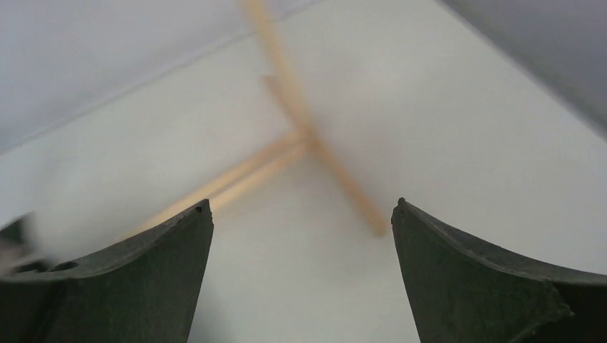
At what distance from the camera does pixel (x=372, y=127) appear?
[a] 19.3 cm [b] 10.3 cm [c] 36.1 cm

c

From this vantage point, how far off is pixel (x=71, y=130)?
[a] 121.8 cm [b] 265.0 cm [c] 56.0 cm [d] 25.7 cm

c

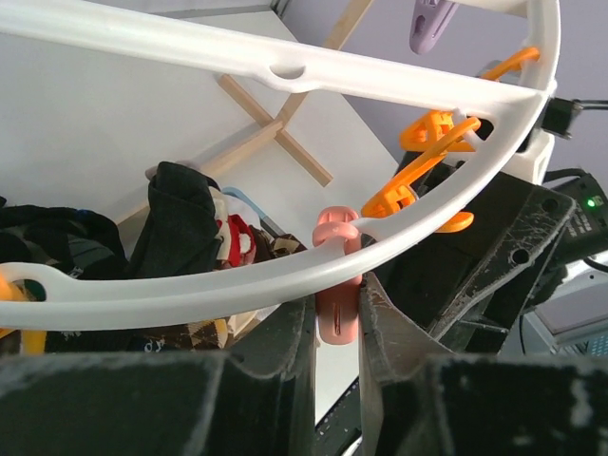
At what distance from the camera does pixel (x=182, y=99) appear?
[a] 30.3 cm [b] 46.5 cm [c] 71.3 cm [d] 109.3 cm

c

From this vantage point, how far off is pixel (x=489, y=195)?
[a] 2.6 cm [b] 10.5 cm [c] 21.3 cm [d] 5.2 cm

c

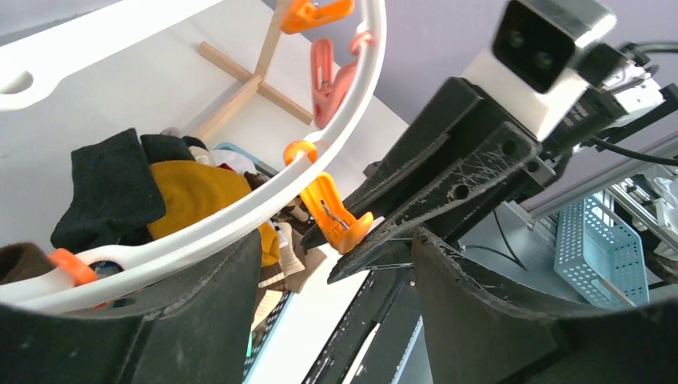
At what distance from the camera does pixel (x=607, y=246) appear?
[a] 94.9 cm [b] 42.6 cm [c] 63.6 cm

a

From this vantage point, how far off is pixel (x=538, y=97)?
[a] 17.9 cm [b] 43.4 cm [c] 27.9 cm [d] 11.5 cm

a

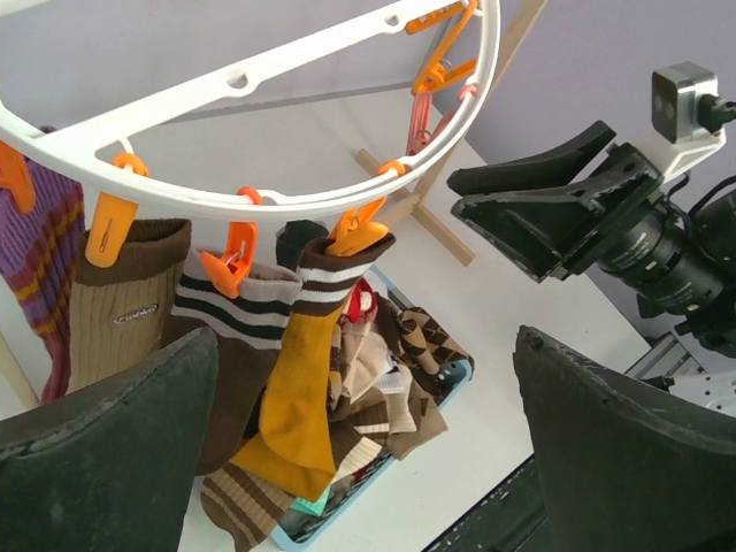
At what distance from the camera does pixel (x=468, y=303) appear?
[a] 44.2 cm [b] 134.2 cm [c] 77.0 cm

c

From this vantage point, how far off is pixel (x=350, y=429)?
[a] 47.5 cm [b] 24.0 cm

a

